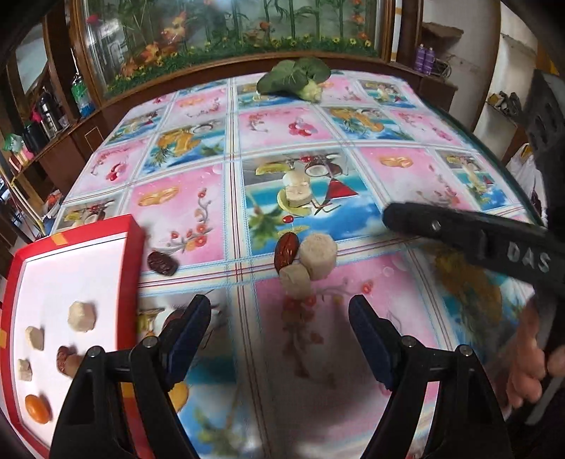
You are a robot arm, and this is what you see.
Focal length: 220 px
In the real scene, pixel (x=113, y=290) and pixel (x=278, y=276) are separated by 145 mm, point to point.
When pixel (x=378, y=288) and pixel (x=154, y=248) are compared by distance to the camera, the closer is pixel (x=378, y=288).
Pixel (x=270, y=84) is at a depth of 336 mm.
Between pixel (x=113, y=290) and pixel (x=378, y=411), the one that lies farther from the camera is pixel (x=113, y=290).
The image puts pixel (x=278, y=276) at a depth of 158 mm.
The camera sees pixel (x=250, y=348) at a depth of 129 mm.
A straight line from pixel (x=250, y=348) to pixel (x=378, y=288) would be 100 mm long.
